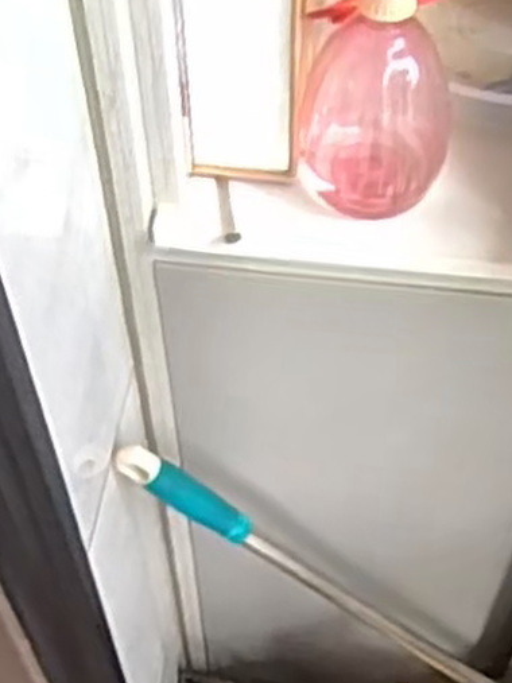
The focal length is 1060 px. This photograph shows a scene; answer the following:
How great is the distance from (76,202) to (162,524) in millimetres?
448

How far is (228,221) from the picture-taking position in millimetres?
630

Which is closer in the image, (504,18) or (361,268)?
(361,268)

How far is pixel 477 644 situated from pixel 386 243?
0.550m

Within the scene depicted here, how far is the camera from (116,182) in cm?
60.9

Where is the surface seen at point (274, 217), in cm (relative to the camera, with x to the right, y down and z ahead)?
(1.1, -7.4, 63.4)

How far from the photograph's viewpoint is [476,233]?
2.065 feet

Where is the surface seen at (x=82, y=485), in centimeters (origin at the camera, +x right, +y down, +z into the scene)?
(-10.1, 8.5, 63.6)

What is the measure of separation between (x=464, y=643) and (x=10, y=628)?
2.043 ft

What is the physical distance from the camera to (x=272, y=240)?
627 mm

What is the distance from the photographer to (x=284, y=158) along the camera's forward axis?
2.076 feet

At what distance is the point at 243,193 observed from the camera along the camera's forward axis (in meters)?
0.645

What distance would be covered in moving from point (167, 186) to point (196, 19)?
10.2 cm

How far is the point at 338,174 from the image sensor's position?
24.72 inches

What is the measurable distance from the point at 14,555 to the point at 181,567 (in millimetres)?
527

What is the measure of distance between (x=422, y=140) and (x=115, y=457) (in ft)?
0.928

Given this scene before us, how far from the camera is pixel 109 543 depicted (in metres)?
0.718

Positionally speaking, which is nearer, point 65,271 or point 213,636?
point 65,271

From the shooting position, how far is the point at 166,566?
0.968m

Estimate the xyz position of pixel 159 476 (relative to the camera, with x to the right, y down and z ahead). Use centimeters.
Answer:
(-6.4, 9.0, 71.7)

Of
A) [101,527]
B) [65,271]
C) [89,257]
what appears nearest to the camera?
[65,271]

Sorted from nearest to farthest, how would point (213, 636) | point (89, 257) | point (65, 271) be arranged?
point (65, 271)
point (89, 257)
point (213, 636)
